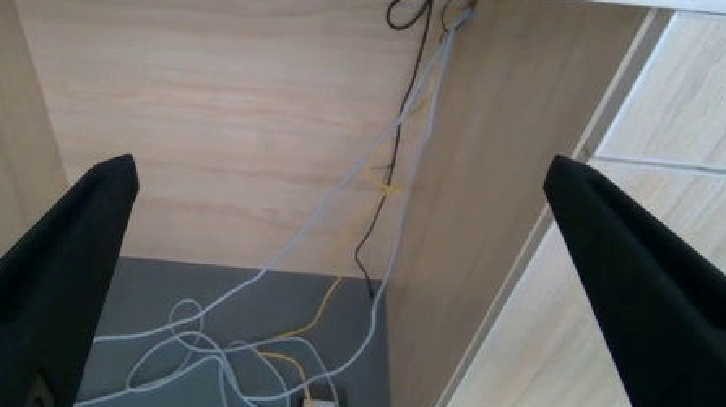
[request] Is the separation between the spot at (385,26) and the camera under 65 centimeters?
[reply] no
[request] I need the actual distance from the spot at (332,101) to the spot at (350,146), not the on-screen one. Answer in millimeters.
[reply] about 114 millimeters
